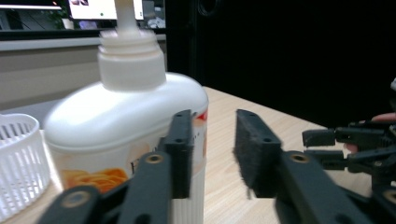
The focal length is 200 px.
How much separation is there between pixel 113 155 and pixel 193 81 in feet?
0.239

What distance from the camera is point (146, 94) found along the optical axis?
0.374ft

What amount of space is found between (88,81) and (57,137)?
1.620 meters

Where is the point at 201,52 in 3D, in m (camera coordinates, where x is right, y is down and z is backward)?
(0.024, -0.423, -1.439)

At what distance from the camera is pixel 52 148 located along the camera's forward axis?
0.340 ft

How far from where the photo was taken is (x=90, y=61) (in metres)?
1.480

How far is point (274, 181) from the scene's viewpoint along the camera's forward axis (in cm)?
7.9

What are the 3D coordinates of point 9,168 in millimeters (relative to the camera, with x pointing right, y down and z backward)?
(-212, 63, -227)

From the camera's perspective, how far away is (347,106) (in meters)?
0.908

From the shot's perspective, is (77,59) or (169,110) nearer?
(169,110)

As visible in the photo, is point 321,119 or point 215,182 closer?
point 215,182

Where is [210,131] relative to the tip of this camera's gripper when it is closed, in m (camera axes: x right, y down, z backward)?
(0.019, 0.035, -0.349)

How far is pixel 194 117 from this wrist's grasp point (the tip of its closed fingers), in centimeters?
2.3

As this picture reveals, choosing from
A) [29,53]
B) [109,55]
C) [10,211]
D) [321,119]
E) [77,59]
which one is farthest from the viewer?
[77,59]

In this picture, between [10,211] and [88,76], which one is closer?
[10,211]

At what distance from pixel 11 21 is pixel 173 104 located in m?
2.028

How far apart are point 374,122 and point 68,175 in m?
0.359

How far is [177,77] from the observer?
0.140 metres

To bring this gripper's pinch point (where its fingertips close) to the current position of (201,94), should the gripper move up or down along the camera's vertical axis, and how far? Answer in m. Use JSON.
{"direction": "up", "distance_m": 0.020}

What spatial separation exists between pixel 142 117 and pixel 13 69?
1.571 meters

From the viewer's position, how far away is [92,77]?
1526 millimetres

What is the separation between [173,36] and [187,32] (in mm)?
95

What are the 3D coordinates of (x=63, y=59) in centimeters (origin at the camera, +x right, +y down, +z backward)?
(-91.3, -36.2, -137.1)

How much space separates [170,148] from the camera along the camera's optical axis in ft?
0.250

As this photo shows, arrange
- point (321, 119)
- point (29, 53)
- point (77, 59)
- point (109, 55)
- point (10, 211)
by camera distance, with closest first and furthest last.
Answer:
point (109, 55), point (10, 211), point (321, 119), point (29, 53), point (77, 59)

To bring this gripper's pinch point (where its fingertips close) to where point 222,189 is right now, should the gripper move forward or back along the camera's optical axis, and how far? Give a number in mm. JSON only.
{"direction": "forward", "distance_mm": 191}

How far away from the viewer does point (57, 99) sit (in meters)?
1.419
